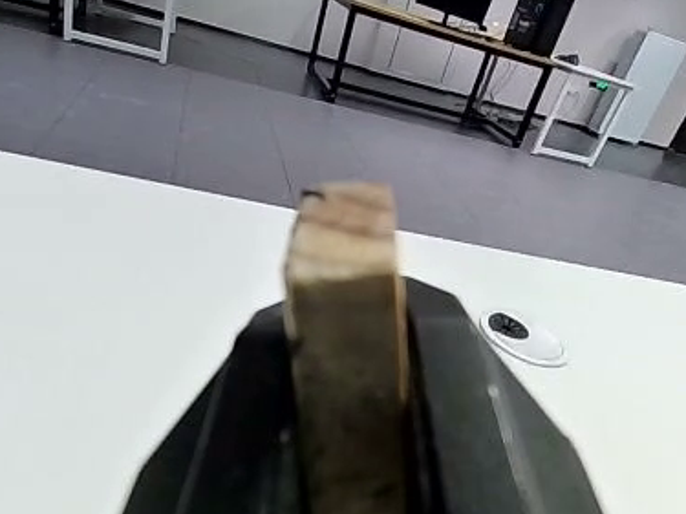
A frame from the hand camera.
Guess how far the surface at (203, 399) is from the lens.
Somewhere near 0.064 metres.
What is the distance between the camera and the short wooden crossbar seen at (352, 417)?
Around 0.065 metres.
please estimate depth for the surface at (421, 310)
About 0.073 metres from the camera.
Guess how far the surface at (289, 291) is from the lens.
I'd say 0.062 metres.
